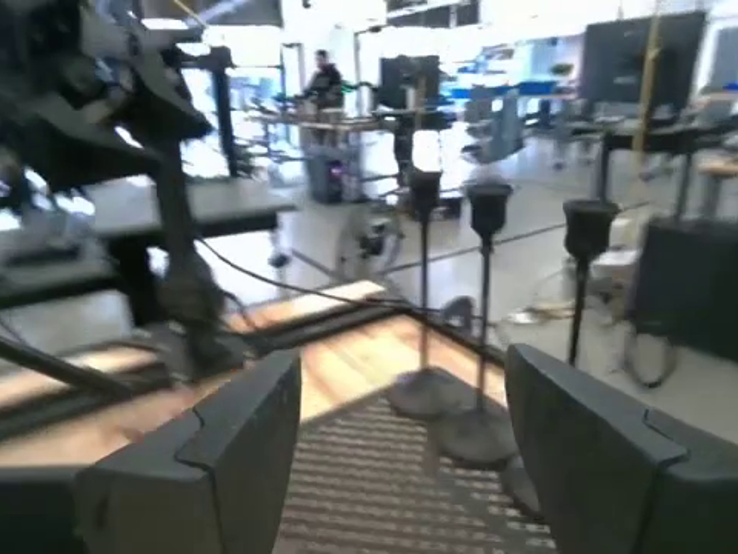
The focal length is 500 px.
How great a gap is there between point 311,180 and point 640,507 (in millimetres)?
5593

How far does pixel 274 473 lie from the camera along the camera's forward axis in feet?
0.268

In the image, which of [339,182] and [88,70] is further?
[339,182]

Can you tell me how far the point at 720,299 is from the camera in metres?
2.316

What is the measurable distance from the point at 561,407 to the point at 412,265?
371.4cm

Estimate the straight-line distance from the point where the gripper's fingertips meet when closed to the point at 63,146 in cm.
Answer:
28.2

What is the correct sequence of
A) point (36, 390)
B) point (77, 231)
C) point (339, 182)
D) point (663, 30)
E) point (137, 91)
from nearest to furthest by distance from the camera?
1. point (137, 91)
2. point (36, 390)
3. point (77, 231)
4. point (663, 30)
5. point (339, 182)

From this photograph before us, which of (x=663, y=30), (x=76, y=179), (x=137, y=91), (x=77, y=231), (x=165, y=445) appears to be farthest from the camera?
(x=663, y=30)

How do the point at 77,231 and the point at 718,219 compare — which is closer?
the point at 77,231

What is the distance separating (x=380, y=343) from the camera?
847 mm

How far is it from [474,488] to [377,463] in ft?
0.249

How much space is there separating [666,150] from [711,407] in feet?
4.779

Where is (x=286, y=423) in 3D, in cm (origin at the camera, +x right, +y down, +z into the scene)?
(-1.5, 2.6, 8.8)

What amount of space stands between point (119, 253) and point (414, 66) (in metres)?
4.568

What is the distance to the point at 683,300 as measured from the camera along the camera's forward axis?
7.968ft

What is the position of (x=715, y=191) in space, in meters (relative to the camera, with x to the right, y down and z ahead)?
(1.848, -0.454, 2.667)

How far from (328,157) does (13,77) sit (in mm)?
5257

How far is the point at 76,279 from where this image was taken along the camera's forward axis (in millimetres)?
1026

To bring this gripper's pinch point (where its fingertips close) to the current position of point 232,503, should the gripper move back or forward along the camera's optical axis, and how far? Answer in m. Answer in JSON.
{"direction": "back", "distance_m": 0.047}

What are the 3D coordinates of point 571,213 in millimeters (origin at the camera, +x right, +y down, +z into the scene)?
(113, -36, 281)

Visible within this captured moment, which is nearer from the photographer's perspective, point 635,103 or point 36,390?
point 36,390

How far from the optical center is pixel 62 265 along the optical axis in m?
1.077

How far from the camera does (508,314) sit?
2.976 metres

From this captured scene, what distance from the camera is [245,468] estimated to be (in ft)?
0.219

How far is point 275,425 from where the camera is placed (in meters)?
0.081

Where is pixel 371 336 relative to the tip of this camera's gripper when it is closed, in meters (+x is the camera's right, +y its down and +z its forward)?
(-0.005, 0.085, 0.769)

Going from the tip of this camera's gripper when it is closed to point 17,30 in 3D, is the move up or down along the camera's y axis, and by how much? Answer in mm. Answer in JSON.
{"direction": "up", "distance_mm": 164}
